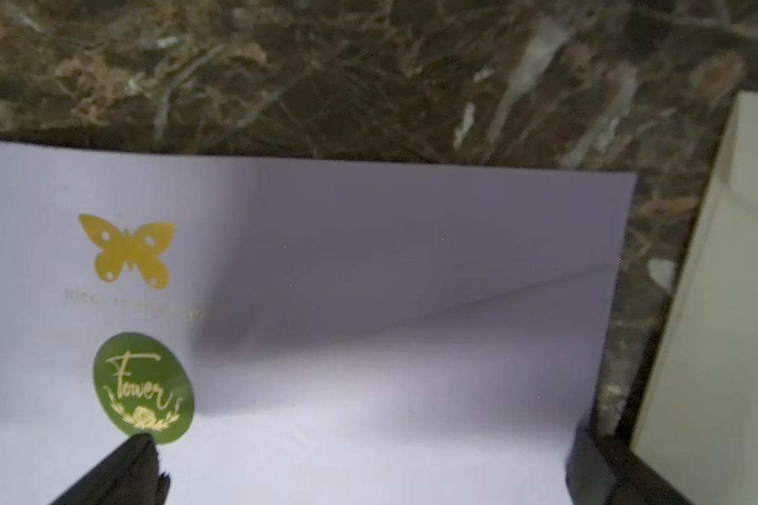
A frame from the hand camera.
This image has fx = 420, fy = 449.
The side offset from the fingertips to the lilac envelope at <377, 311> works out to 0.002 metres right.
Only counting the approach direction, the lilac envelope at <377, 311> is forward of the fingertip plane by 0.015 metres.
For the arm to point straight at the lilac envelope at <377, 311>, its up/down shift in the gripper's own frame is 0.025 metres up.
